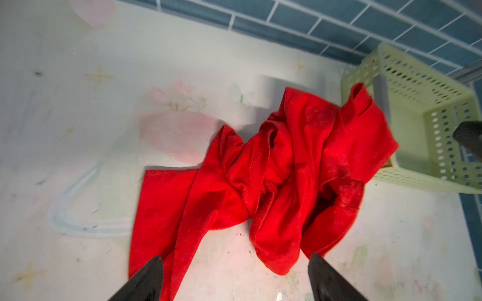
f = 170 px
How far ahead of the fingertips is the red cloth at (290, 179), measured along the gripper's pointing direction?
13.6 centimeters
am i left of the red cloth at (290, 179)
yes
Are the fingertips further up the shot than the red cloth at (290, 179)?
no
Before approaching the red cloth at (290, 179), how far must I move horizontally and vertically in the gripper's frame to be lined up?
right: 7.5 centimeters, down: 4.8 centimeters
